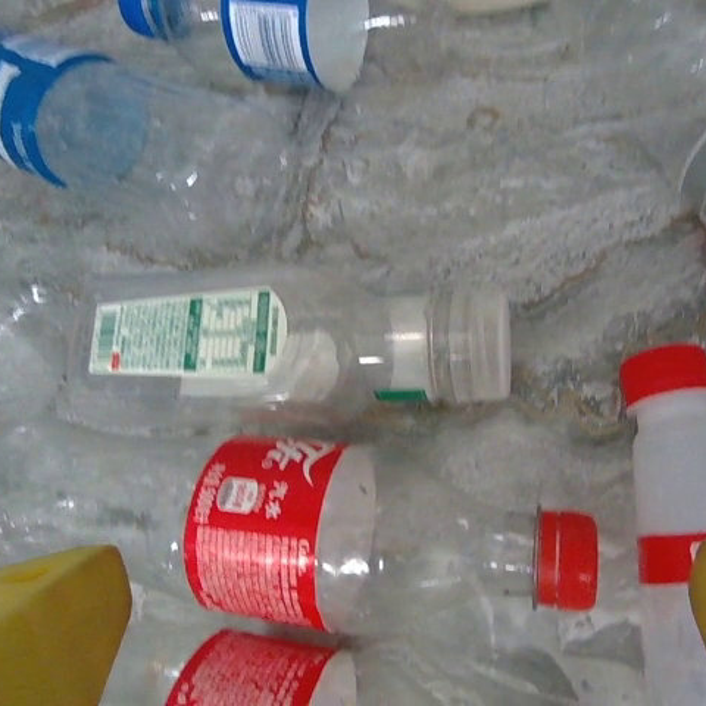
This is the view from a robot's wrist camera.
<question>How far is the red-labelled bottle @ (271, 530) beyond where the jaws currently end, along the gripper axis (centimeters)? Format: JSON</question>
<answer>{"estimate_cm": 6.6}</answer>
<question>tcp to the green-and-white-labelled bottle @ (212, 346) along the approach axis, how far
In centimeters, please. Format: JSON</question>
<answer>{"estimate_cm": 11.1}</answer>
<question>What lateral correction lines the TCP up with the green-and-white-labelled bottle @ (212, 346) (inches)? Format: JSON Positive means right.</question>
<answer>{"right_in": -2.6}</answer>
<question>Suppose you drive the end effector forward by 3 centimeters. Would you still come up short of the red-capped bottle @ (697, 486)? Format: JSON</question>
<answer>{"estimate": true}</answer>
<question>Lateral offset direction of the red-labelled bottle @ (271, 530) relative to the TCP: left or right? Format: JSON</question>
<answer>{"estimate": "left"}</answer>
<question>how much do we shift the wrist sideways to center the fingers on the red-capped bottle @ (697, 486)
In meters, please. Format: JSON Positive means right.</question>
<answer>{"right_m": 0.089}</answer>
